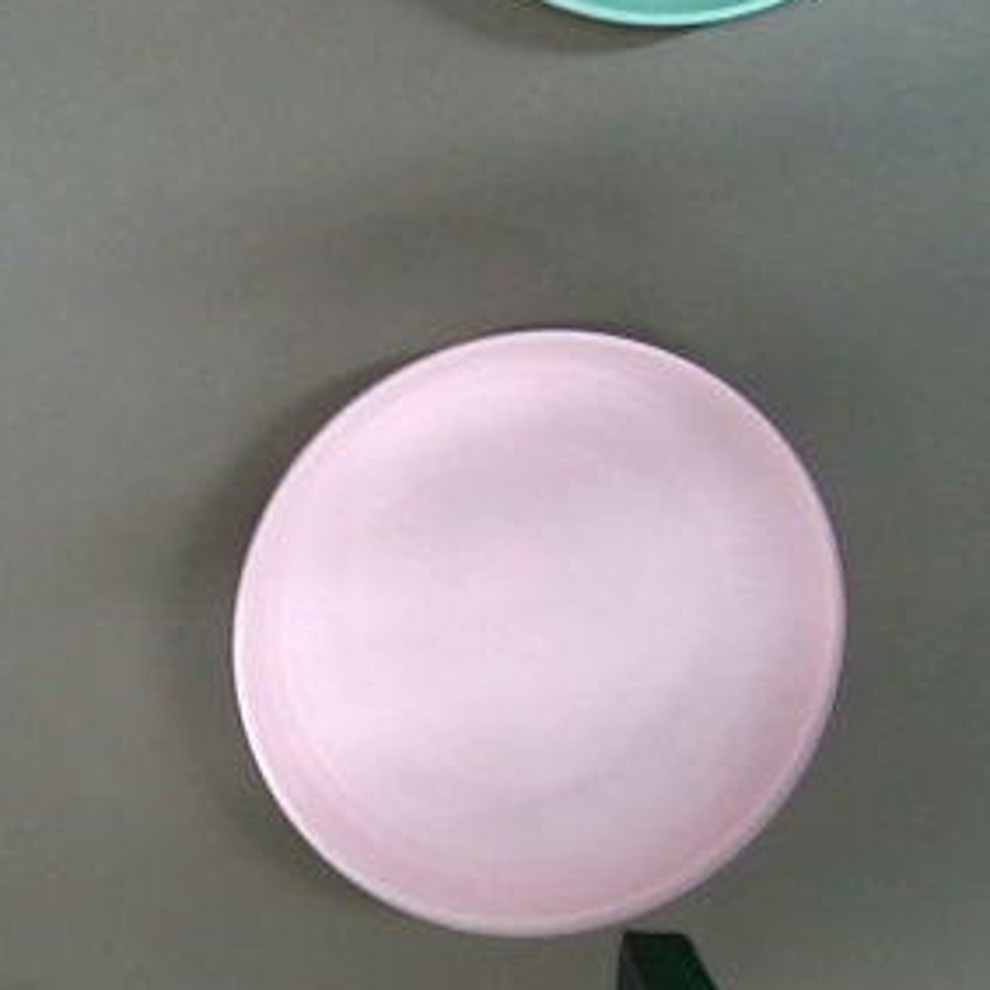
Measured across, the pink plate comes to 199 millimetres.
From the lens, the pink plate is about 457 millimetres away.
